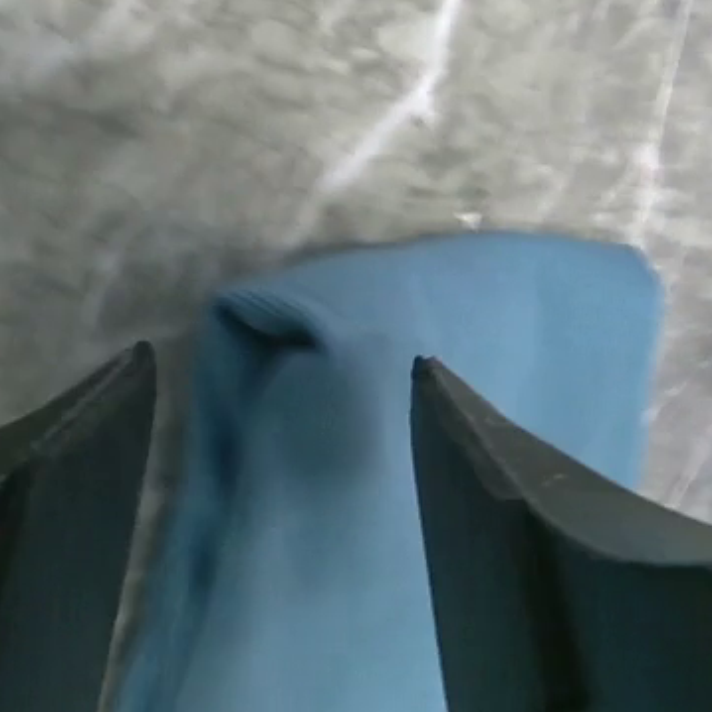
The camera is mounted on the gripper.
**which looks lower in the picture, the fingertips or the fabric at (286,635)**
the fabric at (286,635)

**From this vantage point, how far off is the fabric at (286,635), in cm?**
18.6 cm

